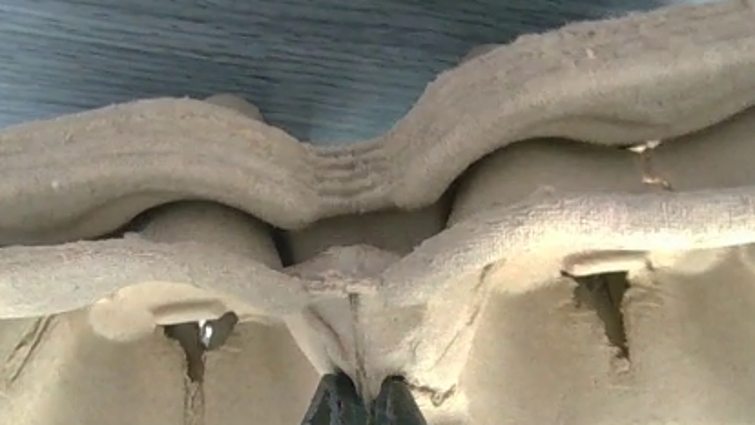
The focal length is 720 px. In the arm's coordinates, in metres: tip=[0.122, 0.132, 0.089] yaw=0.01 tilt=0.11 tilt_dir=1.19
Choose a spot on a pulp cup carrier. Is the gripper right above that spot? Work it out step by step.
Pulp cup carrier: pixel (619, 223)
Going straight down, the gripper lands at: (356, 164)
Error right in the image: about 0.037 m
Error up in the image: about 0.053 m (measured parallel to the ground, though from here the point appears below the landing spot)
Image right, in the arm's axes = (cos(yaw), sin(yaw)) = (cos(0.01), sin(0.01)) = (1.000, 0.010)
Image up, in the arm's axes = (-sin(yaw), cos(yaw)) = (-0.010, 1.000)
Move = error right * image right + error up * image up = 0.037 * (1.000, 0.010) + 0.053 * (-0.010, 1.000) = (0.036, 0.053) m
Target = tip + move = (0.122, 0.132) + (0.036, 0.053) = (0.158, 0.185) m
Length of the move = sqrt(0.036^2 + 0.053^2) = 0.064 m
Lined up (within 0.02 m)? 0.064 >= 0.02, so no
